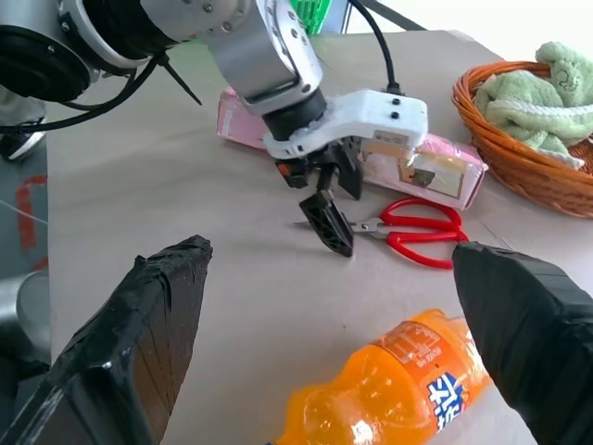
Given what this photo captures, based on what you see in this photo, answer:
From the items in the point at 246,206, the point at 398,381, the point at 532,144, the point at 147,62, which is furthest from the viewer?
the point at 532,144

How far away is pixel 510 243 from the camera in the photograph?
0.35 m

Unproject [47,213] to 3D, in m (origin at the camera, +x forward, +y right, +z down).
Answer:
(0.315, -0.214, -0.009)

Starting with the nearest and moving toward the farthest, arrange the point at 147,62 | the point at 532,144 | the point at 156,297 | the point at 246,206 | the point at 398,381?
the point at 156,297
the point at 398,381
the point at 147,62
the point at 246,206
the point at 532,144

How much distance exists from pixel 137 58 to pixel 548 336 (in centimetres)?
26.7

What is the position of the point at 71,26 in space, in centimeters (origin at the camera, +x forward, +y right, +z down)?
(21.7, -13.4, -11.9)

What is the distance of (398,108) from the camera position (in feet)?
0.85

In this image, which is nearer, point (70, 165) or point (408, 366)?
point (408, 366)

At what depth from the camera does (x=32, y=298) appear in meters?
0.33

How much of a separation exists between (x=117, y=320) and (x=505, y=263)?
7.8 cm

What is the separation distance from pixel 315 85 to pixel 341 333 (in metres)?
0.18

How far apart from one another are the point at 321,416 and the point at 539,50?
53.5 centimetres

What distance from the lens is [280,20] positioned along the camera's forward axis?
23.3cm

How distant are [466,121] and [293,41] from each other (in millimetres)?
238

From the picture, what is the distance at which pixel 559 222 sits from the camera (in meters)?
0.38

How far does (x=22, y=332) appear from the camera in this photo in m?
0.32

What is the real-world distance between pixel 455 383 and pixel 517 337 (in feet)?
0.48

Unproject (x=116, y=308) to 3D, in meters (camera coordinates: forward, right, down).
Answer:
(0.063, -0.031, 0.015)

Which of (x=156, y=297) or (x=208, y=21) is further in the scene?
(x=208, y=21)

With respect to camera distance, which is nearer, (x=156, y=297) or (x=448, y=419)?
(x=156, y=297)

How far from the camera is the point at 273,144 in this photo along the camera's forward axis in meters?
0.28

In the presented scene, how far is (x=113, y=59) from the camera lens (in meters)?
0.23

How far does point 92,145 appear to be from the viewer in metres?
0.38
